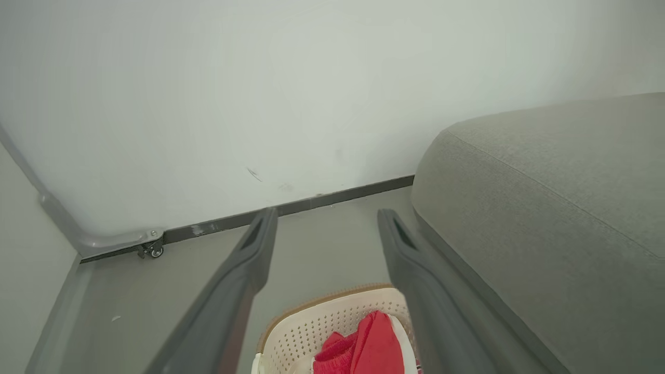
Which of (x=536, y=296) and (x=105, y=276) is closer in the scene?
(x=536, y=296)

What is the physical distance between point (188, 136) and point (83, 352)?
1.777 feet

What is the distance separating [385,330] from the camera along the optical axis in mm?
451

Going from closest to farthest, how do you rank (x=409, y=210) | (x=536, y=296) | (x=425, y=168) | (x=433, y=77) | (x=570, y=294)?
(x=570, y=294)
(x=536, y=296)
(x=425, y=168)
(x=433, y=77)
(x=409, y=210)

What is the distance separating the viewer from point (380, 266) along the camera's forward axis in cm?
70.0

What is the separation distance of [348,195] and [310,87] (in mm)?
398

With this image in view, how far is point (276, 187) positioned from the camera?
80.5cm

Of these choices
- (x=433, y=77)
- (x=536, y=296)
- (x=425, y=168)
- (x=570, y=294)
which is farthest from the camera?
(x=433, y=77)

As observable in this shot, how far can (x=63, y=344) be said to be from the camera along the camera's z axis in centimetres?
51.3

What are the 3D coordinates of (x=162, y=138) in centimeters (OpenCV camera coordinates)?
(-42.3, -14.9, 61.9)

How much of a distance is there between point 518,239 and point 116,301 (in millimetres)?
907

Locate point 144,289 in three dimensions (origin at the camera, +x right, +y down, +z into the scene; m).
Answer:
(-0.491, 0.239, 0.642)

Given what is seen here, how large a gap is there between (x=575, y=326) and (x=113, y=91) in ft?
3.171

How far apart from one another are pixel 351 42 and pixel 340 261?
22.93 inches

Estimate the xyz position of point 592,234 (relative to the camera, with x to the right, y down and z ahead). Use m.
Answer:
(0.367, 0.051, 0.338)

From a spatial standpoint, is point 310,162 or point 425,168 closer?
point 425,168

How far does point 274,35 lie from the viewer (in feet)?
1.886

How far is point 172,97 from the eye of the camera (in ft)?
1.899

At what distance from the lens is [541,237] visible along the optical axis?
0.392 meters

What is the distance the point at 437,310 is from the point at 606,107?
2.905 ft

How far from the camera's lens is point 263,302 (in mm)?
617

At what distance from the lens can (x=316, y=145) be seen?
2.522 ft
